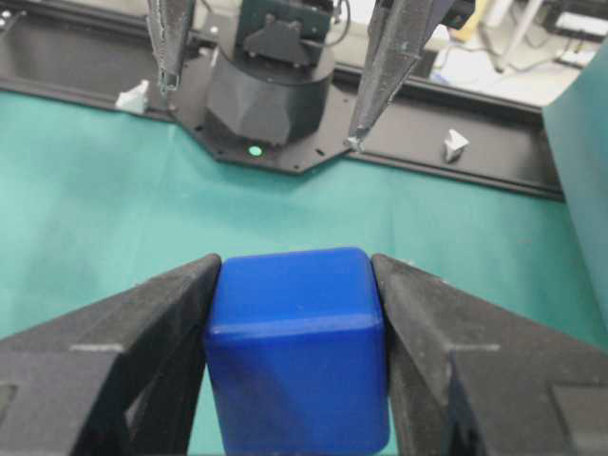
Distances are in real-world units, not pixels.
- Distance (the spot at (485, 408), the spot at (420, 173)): 52.9 cm
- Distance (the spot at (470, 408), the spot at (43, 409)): 5.4 cm
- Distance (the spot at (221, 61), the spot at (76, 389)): 45.8 cm
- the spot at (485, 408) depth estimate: 7.8 cm
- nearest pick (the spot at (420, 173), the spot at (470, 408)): The spot at (470, 408)
